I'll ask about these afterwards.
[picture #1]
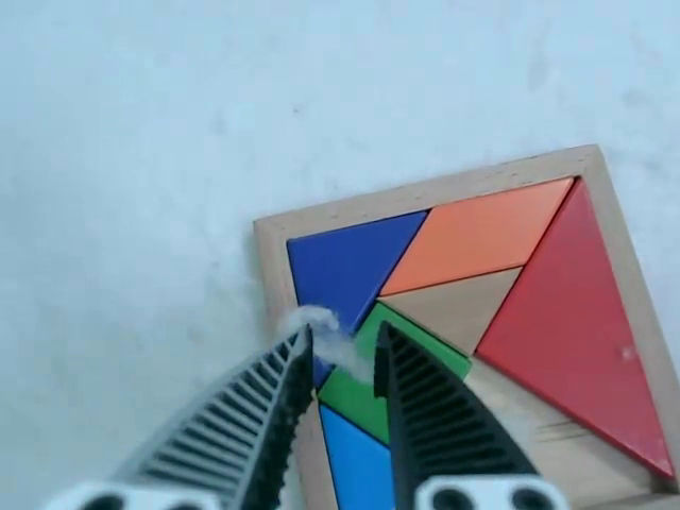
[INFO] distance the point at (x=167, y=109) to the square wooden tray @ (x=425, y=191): 8.8cm
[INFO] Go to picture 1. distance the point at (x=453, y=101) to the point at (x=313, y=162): 4.9cm
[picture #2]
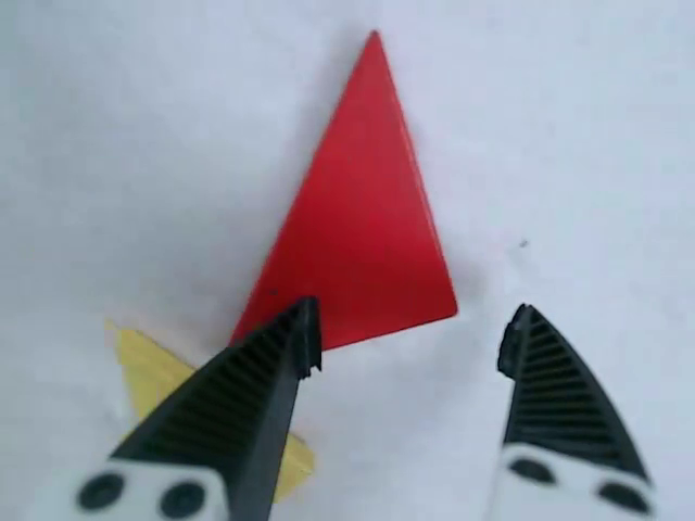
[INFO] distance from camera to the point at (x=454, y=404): 14.8cm
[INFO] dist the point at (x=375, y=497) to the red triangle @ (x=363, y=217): 9.9cm
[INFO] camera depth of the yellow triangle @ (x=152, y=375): 14.5cm
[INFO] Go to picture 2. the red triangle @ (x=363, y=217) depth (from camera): 12.4cm
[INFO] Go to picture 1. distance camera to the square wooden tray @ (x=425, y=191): 14.9cm
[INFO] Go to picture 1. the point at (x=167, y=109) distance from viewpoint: 15.9cm
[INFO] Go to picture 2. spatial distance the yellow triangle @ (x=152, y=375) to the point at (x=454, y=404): 9.0cm
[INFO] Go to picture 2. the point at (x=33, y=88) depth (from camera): 11.5cm
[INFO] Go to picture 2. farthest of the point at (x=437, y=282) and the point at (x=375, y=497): the point at (x=375, y=497)
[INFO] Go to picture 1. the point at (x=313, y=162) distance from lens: 15.6cm
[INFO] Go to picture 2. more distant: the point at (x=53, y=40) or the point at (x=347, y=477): the point at (x=347, y=477)
